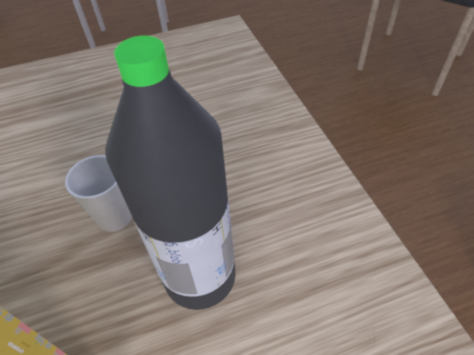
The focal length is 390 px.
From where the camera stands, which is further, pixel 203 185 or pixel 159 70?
pixel 203 185

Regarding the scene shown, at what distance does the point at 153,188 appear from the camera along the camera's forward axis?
27.0 cm

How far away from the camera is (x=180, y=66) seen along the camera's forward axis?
74.6 cm

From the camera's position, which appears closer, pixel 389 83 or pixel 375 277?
pixel 375 277

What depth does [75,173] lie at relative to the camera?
0.479 meters

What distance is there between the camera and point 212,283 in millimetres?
409

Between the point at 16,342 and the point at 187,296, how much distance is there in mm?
199

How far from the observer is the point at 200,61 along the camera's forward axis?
755 mm

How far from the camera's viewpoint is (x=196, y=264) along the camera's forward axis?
1.196 ft

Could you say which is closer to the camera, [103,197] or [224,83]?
[103,197]

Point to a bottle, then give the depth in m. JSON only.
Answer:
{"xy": [172, 177], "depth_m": 0.268}

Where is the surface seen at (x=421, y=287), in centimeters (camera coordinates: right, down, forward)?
(21.5, 12.8, 45.5)

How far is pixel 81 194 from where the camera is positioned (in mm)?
493

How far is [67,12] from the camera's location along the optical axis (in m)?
2.503

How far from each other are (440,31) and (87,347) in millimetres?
2411

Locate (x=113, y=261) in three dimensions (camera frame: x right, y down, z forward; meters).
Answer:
(-0.155, 0.106, 0.493)

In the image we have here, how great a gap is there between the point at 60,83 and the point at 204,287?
1.715 ft

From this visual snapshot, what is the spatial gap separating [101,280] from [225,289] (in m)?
0.156
